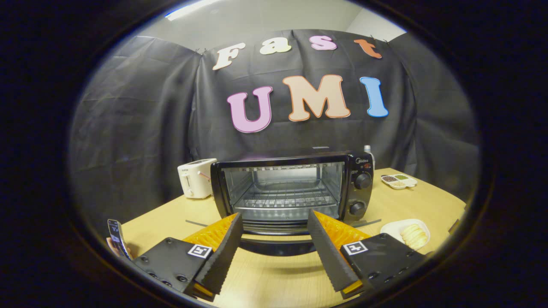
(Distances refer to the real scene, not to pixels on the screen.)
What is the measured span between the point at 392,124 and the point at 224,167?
36.18 inches

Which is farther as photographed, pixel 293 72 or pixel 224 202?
pixel 293 72

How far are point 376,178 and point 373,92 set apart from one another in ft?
1.904

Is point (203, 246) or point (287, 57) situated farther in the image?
point (287, 57)

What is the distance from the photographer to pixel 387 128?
24.86 inches

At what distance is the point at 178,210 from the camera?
0.409 metres

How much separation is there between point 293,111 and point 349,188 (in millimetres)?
596

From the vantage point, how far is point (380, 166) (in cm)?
68.4

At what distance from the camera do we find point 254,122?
774mm

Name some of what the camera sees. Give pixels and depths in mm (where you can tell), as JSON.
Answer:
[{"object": "small sectioned dish", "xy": [399, 181]}, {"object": "white plate", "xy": [391, 228]}, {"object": "food", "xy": [412, 235]}, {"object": "wooden table", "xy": [274, 278]}, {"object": "white toaster", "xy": [196, 177], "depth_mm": 484}, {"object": "toaster oven", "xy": [296, 190], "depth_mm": 462}]

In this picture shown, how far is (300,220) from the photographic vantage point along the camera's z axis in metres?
0.300

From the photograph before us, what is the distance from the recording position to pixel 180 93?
0.731 meters

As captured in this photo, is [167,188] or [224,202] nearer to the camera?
[224,202]

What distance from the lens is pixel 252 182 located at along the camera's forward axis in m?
0.472

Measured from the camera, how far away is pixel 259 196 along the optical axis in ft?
1.385

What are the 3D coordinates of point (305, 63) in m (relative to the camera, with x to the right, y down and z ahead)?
(0.176, -0.682, 0.652)

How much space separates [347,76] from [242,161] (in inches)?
32.60

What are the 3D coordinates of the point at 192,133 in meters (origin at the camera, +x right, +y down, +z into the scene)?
(-0.603, -0.211, 0.854)
